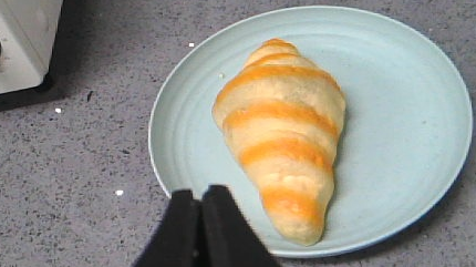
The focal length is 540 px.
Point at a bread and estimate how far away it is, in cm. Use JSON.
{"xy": [279, 112], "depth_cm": 32.1}
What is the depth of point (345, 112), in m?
0.364
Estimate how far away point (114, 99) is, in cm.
43.1
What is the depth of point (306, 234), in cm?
29.4
